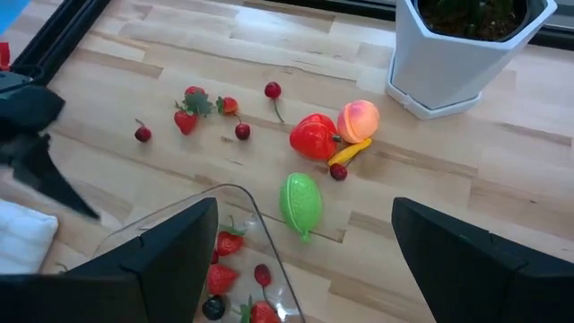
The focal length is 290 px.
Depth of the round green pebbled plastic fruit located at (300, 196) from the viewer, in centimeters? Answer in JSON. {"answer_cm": 33.7}
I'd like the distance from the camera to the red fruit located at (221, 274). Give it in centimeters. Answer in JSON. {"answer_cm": 33.5}
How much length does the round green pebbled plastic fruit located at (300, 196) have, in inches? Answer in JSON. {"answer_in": 2.8}
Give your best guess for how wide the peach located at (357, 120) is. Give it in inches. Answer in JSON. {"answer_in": 2.0}
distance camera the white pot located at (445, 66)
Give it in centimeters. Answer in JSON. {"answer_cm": 30.8}
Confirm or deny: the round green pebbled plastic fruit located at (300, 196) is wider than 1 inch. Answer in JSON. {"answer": true}
